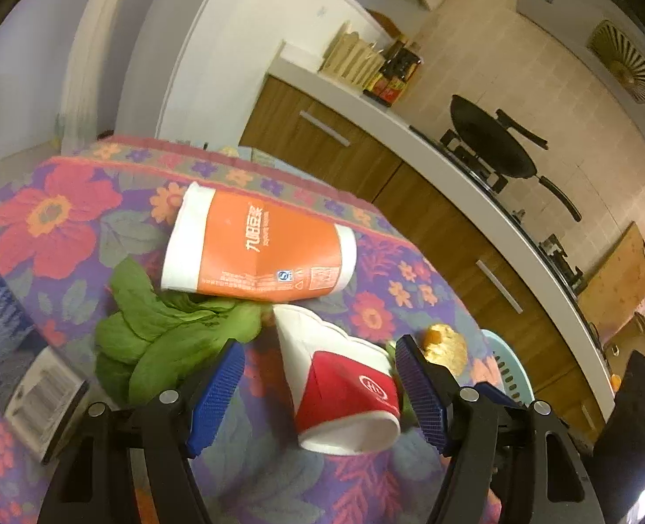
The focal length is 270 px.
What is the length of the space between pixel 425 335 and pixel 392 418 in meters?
0.13

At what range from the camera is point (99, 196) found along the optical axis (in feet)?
0.52

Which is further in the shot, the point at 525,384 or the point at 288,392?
the point at 525,384

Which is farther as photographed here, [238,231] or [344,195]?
[344,195]

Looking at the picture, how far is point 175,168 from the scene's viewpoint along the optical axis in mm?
224

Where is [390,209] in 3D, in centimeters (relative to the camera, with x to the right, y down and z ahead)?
(13.4, -10.4, 51.6)

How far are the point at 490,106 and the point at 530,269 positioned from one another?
0.72m

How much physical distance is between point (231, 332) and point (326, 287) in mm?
65

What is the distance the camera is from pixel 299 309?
0.15 m

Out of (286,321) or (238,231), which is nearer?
(286,321)

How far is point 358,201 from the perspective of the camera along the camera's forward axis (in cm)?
34.8

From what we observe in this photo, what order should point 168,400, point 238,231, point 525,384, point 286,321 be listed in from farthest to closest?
1. point 525,384
2. point 238,231
3. point 286,321
4. point 168,400

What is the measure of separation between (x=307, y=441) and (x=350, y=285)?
0.14 m

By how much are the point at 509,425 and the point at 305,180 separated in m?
0.31

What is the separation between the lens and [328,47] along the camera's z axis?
0.57 metres

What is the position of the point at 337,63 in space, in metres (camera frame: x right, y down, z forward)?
(0.041, -0.530, 0.580)

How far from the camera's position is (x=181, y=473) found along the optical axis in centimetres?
4.2

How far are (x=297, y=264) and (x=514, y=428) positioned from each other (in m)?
0.14

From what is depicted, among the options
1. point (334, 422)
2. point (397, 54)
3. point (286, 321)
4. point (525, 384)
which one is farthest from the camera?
point (397, 54)

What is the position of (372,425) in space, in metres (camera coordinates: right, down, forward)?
(0.023, 0.074, 0.105)

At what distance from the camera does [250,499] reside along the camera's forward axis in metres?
0.09

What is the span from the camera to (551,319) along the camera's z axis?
1.257ft

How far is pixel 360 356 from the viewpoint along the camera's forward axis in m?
0.15
